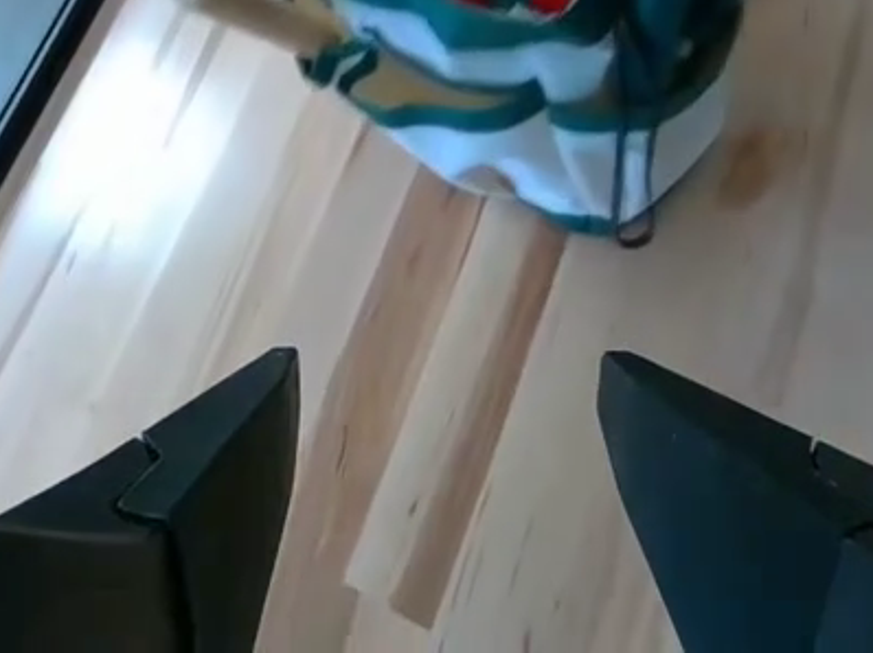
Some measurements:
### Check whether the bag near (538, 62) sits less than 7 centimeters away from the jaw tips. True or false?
False

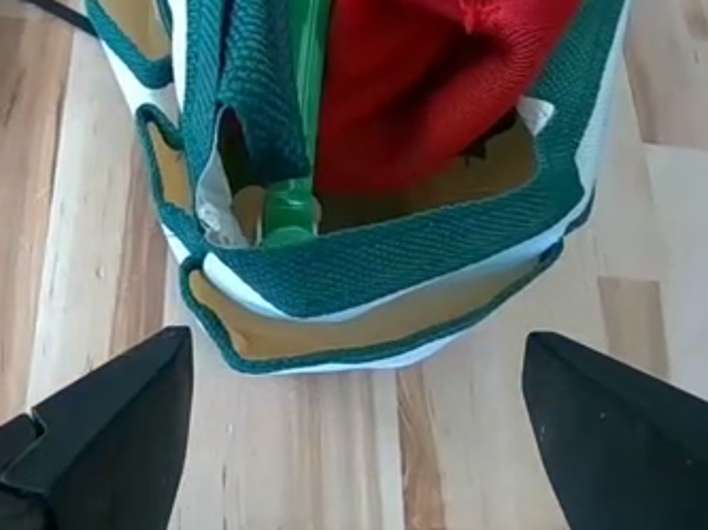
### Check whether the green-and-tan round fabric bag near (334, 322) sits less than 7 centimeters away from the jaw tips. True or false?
True

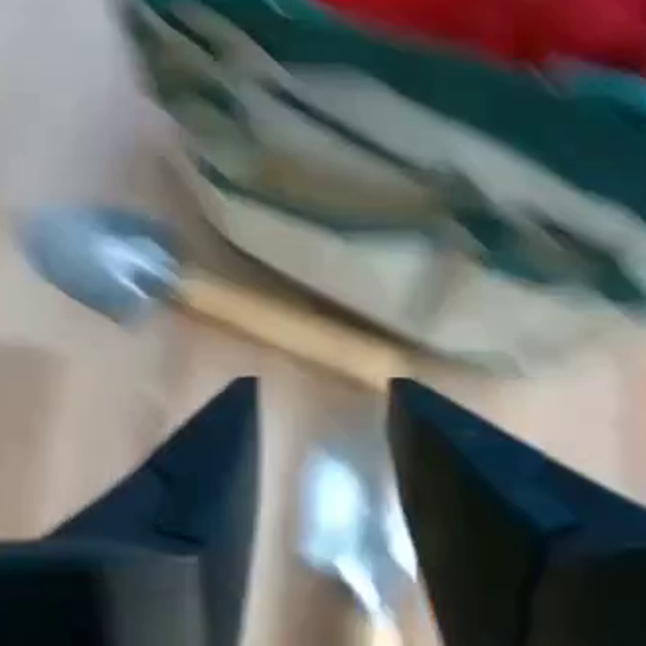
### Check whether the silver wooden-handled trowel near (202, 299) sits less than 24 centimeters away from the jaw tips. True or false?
True

